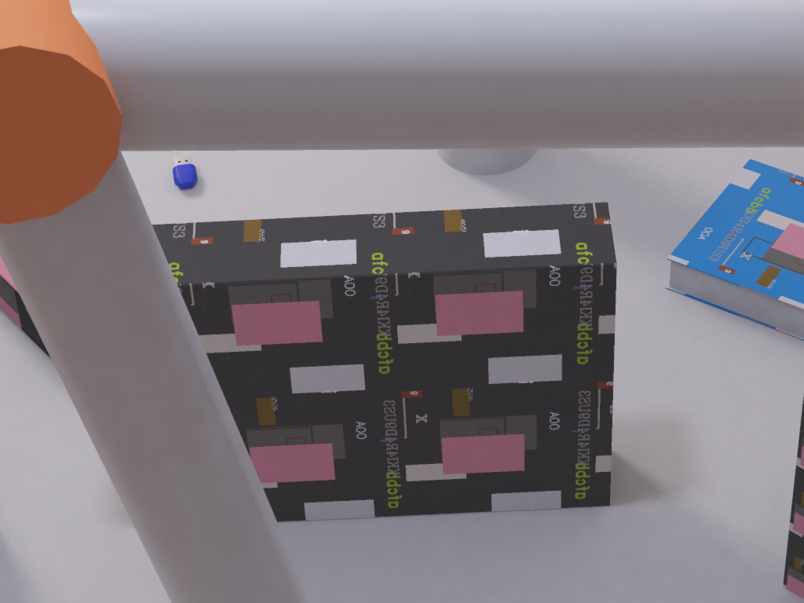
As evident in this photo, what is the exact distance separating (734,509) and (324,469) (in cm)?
24.7

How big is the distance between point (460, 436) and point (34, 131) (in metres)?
0.561

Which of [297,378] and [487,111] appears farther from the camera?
[297,378]

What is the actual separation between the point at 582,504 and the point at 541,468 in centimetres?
4.1

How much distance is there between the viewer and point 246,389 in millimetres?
1273

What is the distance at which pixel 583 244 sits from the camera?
1.229 m

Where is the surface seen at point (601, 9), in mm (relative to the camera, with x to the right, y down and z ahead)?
(76, -111, 851)

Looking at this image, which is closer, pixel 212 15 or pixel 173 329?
pixel 212 15

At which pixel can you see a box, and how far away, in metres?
(412, 355), 1.259 metres

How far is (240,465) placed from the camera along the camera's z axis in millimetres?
956

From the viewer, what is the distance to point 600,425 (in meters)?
1.300

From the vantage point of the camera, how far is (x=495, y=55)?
83.0 centimetres

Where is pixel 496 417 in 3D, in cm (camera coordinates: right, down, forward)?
(5.5, 6.7, 129.4)

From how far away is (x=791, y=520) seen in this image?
125.5 cm

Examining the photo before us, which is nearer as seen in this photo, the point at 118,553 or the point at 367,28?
the point at 367,28

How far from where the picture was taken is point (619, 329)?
4.798 ft

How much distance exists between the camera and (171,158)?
161.6 cm

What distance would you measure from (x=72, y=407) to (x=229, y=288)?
25.0 centimetres
